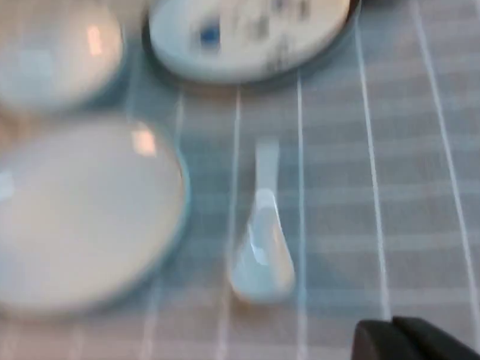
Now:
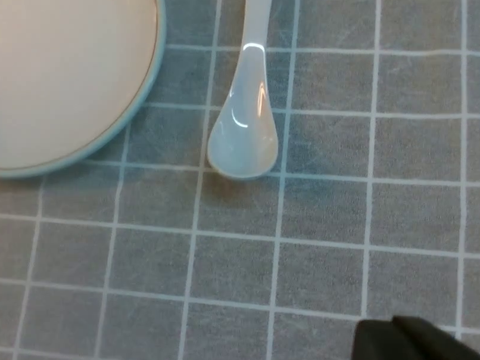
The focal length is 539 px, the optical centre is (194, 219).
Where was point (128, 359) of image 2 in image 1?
out of view
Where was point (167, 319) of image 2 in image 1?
out of view
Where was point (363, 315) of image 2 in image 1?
out of view
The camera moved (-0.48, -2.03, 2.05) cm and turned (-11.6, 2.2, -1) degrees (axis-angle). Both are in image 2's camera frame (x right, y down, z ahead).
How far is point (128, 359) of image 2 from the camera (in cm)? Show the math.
In image 1: out of view, so can't triangulate
Estimated depth ≈ 30.7 cm
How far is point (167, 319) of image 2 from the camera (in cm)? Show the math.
In image 1: out of view, so can't triangulate
Estimated depth ≈ 30.9 cm
